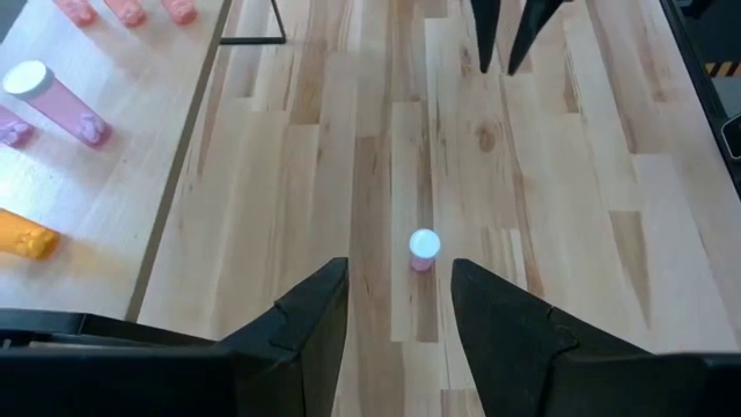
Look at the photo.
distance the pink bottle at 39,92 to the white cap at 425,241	12 in.
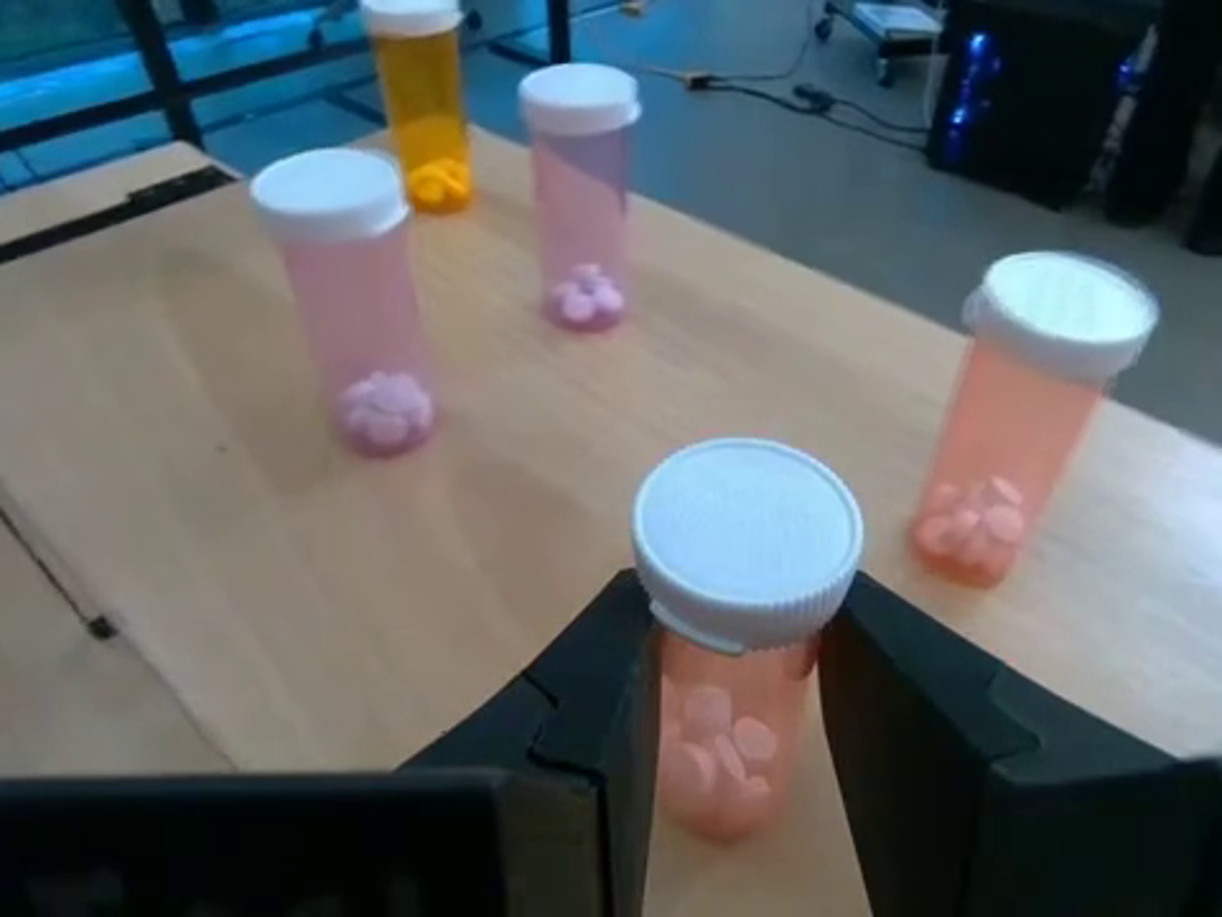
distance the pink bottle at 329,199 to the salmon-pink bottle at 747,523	4 in.
